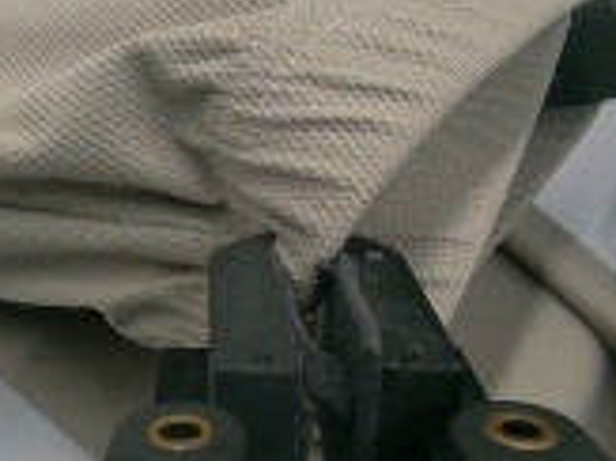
- How much distance separates the camera from the spot at pixel <32, 232>?
- The camera is separated from the spot at pixel <32, 232> by 12.6 centimeters.
- Please tell me the depth of the spot at pixel <440, 417> as seen from the camera.
- In this image, the depth of the spot at pixel <440, 417> is roughly 7.8 centimeters.
- Identify whichever of the spot at pixel <145, 417> and the spot at pixel <334, 35> lies farther from the camera.
- Of the two, the spot at pixel <145, 417> and the spot at pixel <334, 35>, the farther is the spot at pixel <334, 35>.
- How far are the spot at pixel <440, 417> and the spot at pixel <391, 451> from each other?
- Measured in 3D, the distance from the spot at pixel <440, 417> to the spot at pixel <391, 451> is 0.6 centimeters.
- How far does the camera sit from the spot at pixel <391, 451>?
- From the lens, the spot at pixel <391, 451> is about 7.9 centimeters away.
